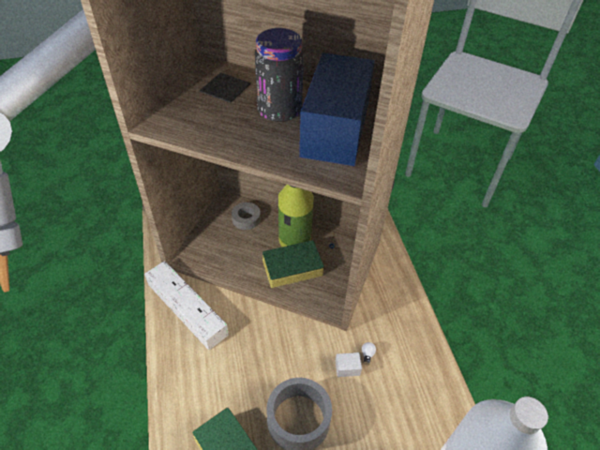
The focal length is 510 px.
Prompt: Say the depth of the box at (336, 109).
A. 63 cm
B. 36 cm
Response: A.

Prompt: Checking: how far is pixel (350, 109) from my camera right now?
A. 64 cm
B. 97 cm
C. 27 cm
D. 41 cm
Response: A.

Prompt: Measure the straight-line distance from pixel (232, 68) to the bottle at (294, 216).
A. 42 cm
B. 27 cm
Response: B.

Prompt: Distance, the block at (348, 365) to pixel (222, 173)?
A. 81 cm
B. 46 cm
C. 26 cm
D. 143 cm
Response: B.

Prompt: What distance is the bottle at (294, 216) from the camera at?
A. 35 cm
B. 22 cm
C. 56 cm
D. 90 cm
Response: D.

